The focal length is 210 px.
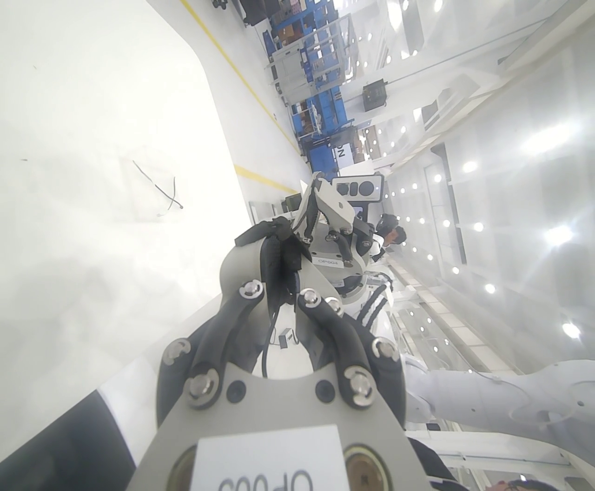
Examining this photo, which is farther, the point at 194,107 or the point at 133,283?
the point at 194,107

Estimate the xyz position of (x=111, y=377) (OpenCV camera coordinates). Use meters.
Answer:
(-0.190, 0.145, 0.225)

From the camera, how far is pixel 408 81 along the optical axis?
14.795ft

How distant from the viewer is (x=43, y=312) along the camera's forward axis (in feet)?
0.621

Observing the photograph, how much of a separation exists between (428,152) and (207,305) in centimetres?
727.5

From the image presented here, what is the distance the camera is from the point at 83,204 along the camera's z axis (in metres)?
0.237

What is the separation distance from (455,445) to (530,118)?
5.901 meters

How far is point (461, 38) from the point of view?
12.990ft

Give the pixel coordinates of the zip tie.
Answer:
[155, 185]

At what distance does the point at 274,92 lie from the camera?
430.4 cm

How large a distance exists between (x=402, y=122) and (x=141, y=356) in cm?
738.5

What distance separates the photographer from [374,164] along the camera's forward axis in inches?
250.79

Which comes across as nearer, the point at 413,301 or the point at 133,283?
the point at 133,283

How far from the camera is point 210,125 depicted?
0.534m

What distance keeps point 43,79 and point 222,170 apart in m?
0.334

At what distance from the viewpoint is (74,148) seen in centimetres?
24.0

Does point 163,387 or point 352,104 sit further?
point 352,104

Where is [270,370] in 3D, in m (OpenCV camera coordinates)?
(-0.139, 1.140, 1.871)
